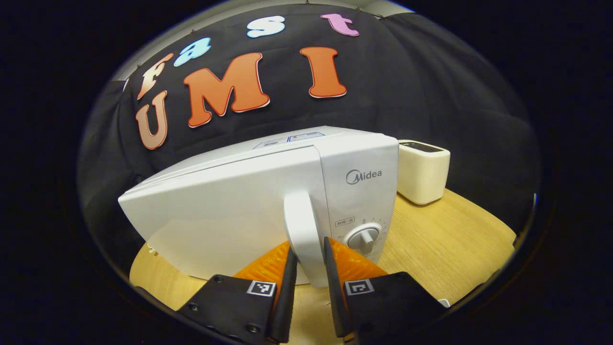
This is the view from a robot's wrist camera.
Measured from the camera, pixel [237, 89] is forty-six centimetres away.
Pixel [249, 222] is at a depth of twelve centimetres.
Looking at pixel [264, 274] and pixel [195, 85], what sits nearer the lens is pixel [264, 274].
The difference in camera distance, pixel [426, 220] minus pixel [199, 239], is fifteen centimetres.
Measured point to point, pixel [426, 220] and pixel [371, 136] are thirty-three centimetres apart.
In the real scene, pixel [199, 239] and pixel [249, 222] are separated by eight centimetres, point to point.
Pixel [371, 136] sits twelve centimetres from the camera.
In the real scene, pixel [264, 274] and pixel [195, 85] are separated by seventy-five centimetres, point to point.
